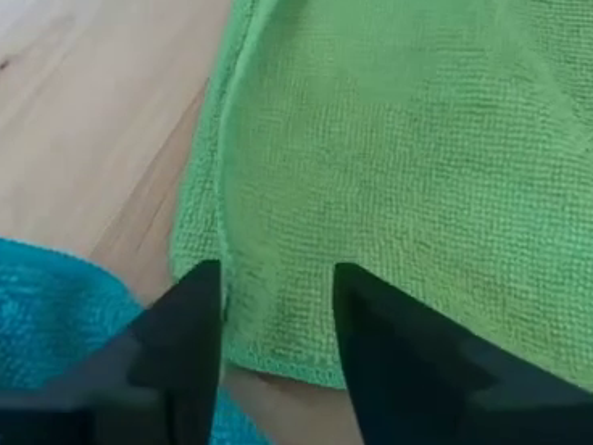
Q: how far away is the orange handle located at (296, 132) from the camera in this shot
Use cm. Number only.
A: No orange handle in this image
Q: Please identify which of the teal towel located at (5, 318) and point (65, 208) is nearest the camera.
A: teal towel located at (5, 318)
